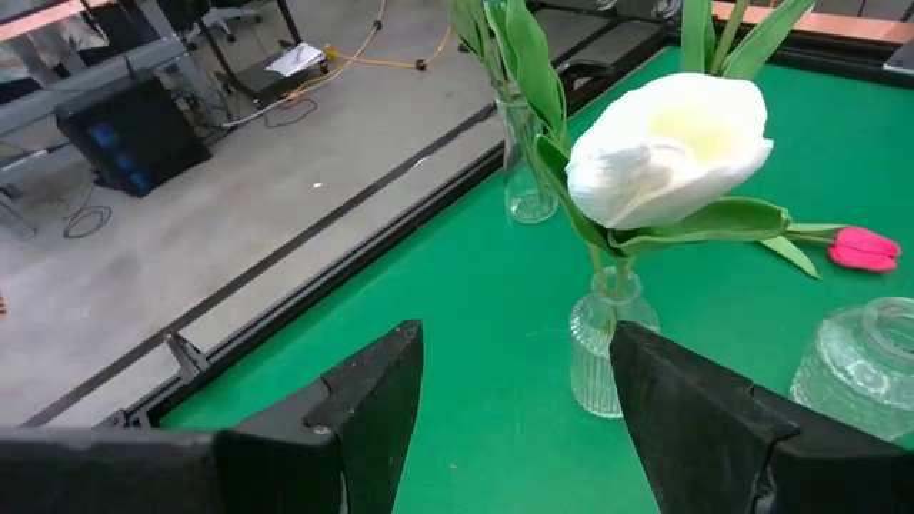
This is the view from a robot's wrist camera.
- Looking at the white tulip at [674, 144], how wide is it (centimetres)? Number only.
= 2.7
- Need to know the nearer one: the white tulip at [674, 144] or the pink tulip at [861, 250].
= white tulip
